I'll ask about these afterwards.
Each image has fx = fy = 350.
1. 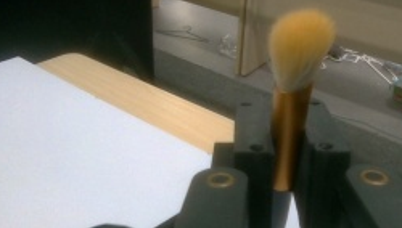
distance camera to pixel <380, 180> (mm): 67
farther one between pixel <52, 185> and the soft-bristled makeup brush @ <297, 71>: pixel <52, 185>
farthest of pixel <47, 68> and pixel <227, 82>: pixel <227, 82>
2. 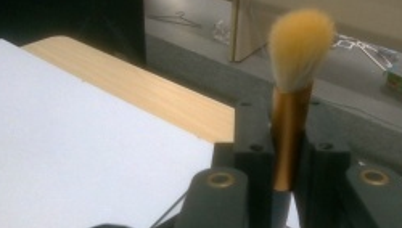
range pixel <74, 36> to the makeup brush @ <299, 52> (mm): 1326
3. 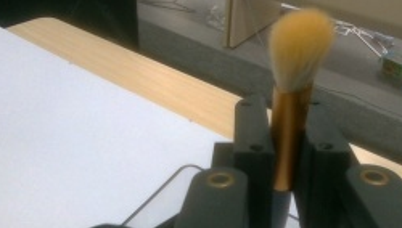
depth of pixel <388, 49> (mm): 1976
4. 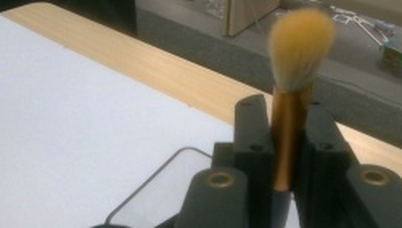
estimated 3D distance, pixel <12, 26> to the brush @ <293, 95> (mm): 517
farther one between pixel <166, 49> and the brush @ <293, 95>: pixel <166, 49>
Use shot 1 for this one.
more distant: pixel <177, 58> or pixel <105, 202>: pixel <177, 58>
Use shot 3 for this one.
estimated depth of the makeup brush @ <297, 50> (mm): 74
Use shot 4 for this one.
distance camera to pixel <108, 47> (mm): 506
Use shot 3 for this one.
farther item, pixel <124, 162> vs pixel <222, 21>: pixel <222, 21>
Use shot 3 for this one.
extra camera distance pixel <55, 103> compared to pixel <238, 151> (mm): 331
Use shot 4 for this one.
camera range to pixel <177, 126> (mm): 355
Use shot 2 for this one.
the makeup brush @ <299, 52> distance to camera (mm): 74
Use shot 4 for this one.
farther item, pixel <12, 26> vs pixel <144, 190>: pixel <12, 26>
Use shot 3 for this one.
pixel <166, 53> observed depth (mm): 1864
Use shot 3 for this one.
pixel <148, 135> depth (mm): 371
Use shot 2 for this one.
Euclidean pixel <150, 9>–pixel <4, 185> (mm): 2344
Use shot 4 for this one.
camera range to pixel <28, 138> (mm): 339
